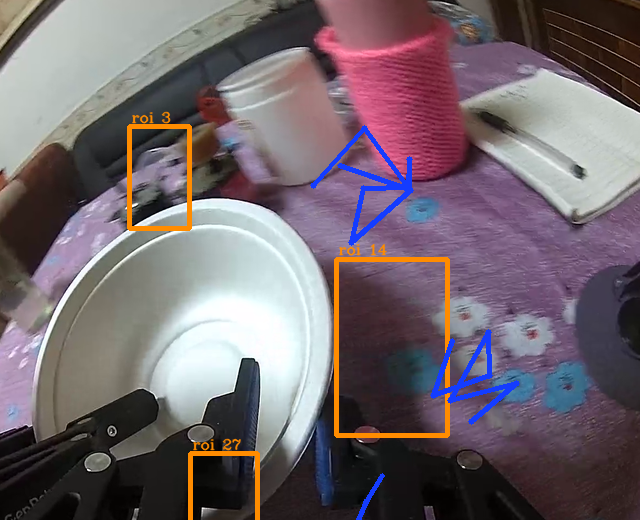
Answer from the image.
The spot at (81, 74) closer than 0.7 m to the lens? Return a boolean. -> False
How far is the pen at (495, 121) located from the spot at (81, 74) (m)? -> 1.776 m
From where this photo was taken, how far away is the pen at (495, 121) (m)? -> 0.242 m
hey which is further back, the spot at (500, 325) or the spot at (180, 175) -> The spot at (180, 175)
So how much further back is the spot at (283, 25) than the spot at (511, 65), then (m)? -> 0.739 m
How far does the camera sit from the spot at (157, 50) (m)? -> 1.183 m
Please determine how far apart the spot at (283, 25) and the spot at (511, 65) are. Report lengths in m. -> 1.047 m
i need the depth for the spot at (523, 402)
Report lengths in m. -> 0.120 m
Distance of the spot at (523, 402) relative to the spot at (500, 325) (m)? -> 0.041 m
